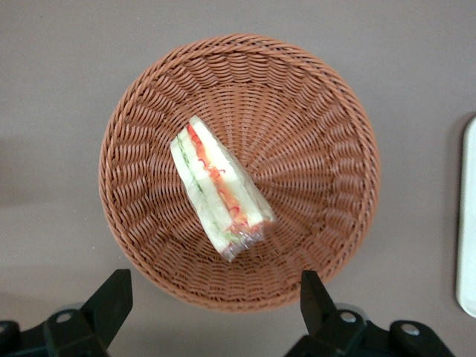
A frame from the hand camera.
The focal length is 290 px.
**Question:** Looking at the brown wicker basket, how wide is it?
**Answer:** roughly 28.8 cm

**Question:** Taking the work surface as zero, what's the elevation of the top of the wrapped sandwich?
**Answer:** roughly 13.1 cm

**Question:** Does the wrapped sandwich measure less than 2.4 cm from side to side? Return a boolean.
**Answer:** false

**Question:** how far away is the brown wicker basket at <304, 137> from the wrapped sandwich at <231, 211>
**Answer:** roughly 14.3 cm

